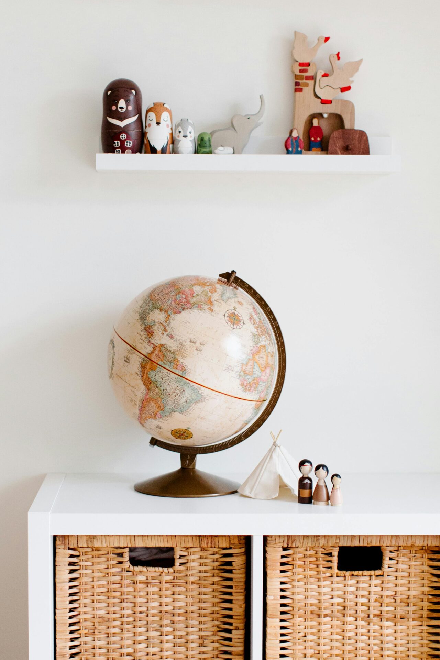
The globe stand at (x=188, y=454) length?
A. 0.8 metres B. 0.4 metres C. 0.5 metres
B.
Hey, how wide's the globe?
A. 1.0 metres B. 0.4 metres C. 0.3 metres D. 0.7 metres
C.
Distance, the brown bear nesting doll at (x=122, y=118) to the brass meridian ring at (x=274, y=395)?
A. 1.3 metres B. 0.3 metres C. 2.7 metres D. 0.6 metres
D.
